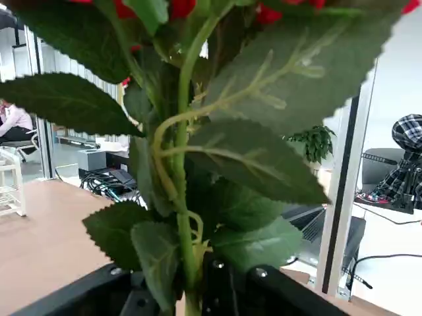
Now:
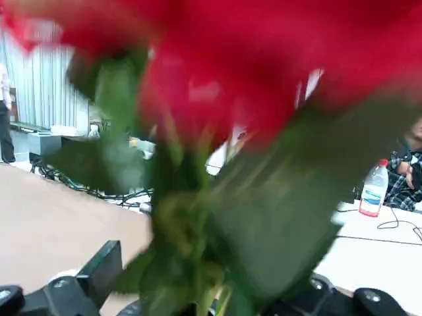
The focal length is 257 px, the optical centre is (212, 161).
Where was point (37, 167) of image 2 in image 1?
[85, 182]
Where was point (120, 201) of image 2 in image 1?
hidden
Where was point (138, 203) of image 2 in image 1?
hidden
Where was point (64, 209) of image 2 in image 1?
hidden
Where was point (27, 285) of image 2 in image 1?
hidden
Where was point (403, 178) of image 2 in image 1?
out of view
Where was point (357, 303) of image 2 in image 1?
on the gripper
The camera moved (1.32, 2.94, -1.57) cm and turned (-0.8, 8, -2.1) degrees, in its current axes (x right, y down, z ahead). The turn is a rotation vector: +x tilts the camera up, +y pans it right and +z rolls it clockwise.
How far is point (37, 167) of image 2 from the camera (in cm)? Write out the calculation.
Same point in image 1: (85, 182)
Lens distortion: small
Corrected for the turn = (85, 182) rotated by (0.8, -8, 2.1) degrees = (36, 174)
Disparity in y = 174 - 167 = 7 px, too small to triangulate
Depth by eye ~ 102.2 cm
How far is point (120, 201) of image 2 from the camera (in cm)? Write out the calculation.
Same point in image 1: hidden, so can't triangulate
Depth by eye ~ 80.7 cm
